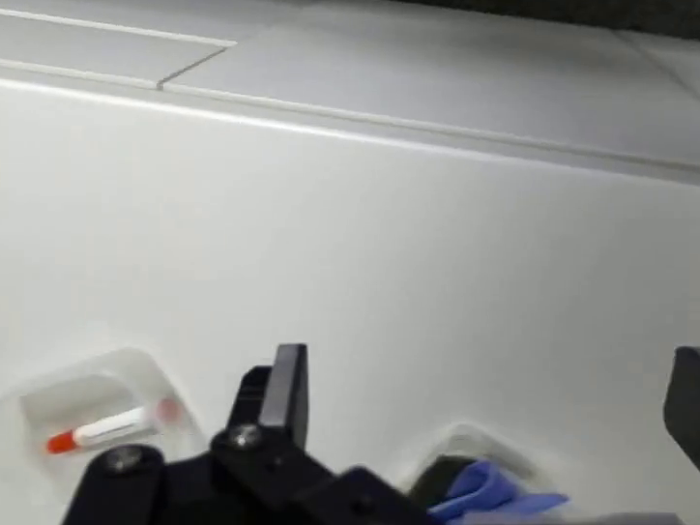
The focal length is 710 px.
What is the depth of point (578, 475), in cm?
53.5
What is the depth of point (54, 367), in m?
0.564
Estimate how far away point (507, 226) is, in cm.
44.9
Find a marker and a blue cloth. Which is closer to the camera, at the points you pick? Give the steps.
Marker: at (138, 420), depth ≈ 57.7 cm
Blue cloth: at (482, 492), depth ≈ 48.1 cm
Comparison: 48.1 < 57.7
Closer: blue cloth
